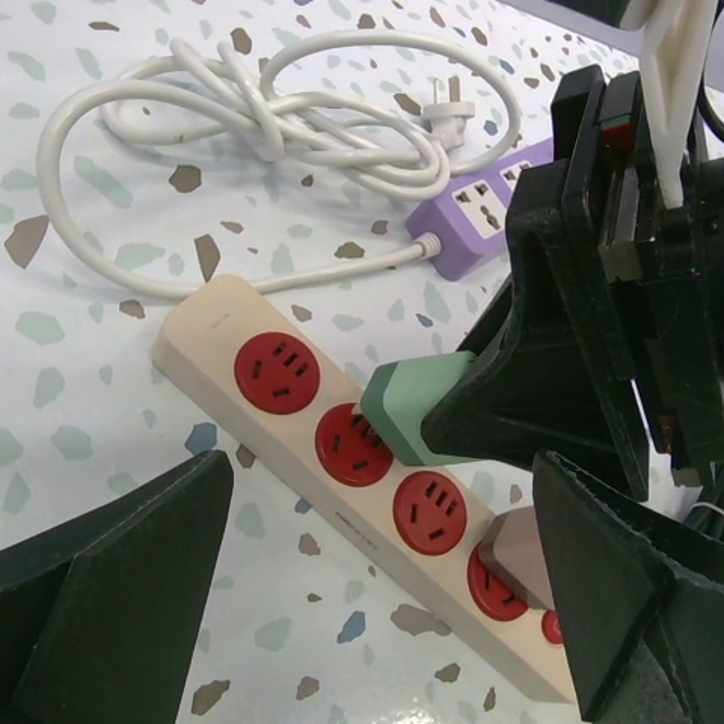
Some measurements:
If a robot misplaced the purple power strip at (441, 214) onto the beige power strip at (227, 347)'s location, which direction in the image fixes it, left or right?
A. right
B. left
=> A.
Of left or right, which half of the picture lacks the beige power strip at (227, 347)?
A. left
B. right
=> B.
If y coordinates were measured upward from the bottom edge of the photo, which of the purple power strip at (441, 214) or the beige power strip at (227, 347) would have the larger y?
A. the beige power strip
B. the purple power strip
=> B.
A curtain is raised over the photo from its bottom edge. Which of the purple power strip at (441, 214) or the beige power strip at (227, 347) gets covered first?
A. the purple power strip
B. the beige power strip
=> B.
